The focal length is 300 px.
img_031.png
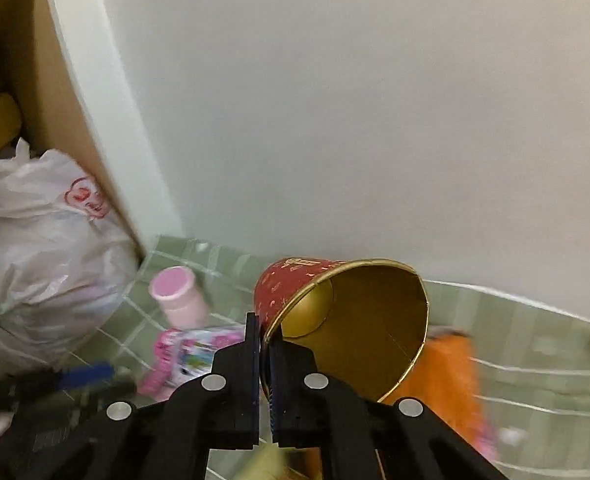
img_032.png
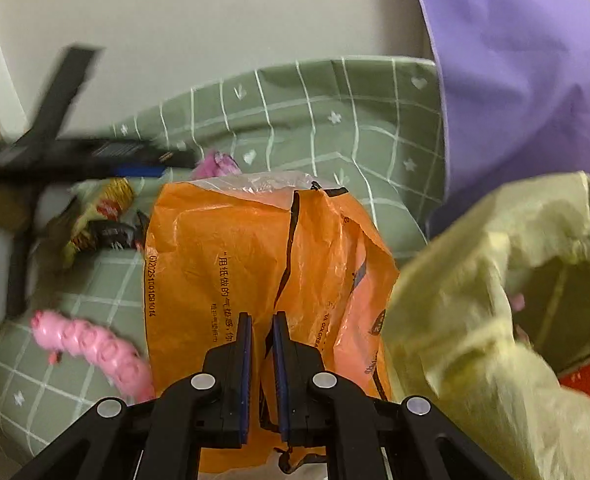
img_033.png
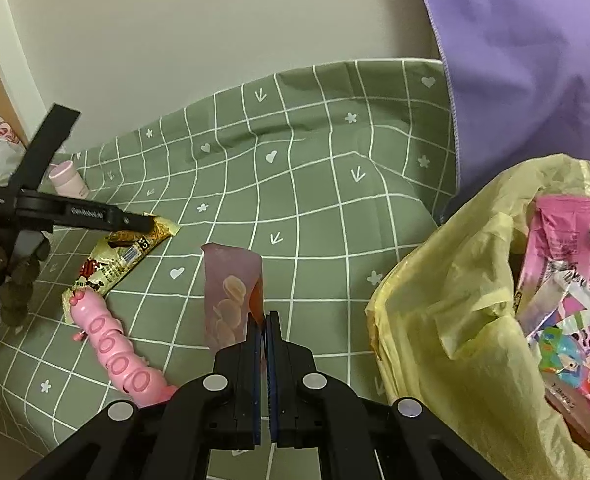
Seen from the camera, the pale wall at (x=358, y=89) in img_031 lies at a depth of 20.4 centimetres.
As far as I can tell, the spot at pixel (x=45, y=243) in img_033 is 18.6 centimetres from the camera.
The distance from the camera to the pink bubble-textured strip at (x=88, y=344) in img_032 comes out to 17.6 centimetres.
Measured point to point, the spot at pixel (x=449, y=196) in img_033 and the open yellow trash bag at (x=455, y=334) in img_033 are 23.3 centimetres apart.
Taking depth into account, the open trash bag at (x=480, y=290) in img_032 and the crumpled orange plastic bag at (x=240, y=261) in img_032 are 9.8 centimetres apart.
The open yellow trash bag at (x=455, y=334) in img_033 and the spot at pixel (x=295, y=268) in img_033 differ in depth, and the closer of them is the open yellow trash bag at (x=455, y=334) in img_033.
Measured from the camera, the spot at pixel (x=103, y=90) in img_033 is 35.2 centimetres away.
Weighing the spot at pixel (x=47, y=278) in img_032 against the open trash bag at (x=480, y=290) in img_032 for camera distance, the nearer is the open trash bag at (x=480, y=290) in img_032.
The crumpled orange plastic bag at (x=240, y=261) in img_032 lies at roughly 11.6 centimetres from the camera.
